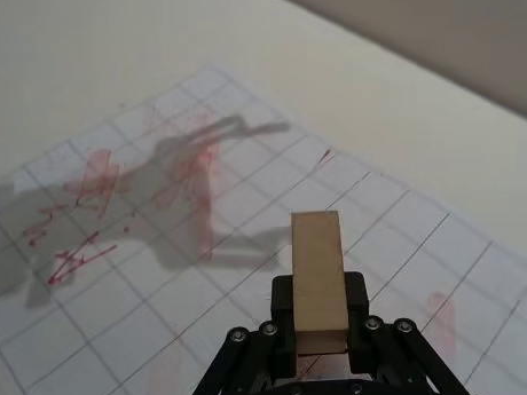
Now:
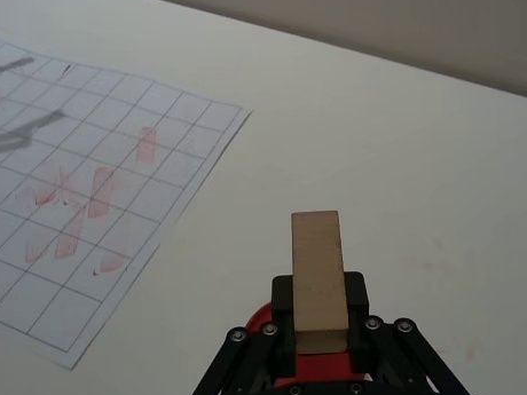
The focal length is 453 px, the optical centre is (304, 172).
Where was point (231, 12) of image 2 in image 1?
out of view
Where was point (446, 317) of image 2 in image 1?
out of view
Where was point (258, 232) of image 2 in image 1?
out of view
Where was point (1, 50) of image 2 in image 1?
[250, 106]
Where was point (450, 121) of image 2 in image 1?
out of view
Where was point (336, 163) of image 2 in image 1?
out of view
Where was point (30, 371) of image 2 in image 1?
out of view
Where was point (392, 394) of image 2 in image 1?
on the gripper
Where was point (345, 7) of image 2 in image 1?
out of view
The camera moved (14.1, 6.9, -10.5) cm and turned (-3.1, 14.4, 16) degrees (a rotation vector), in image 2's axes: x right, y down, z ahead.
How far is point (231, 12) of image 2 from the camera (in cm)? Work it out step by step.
Match in image 1: out of view, so can't triangulate
Depth by eye ≈ 43.2 cm
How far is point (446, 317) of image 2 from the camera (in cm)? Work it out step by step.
Match in image 1: out of view, so can't triangulate
Depth by eye ≈ 26.1 cm
